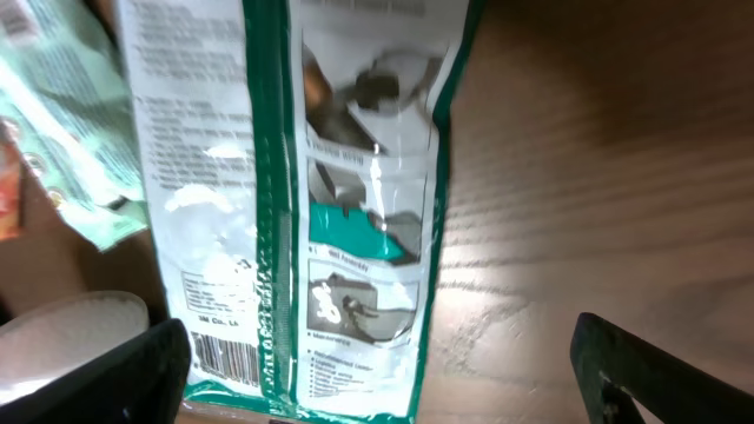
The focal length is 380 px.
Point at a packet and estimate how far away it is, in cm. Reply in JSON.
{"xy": [297, 204], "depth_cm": 15.4}
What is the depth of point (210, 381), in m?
0.21
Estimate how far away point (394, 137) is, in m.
0.14
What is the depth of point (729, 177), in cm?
12.9
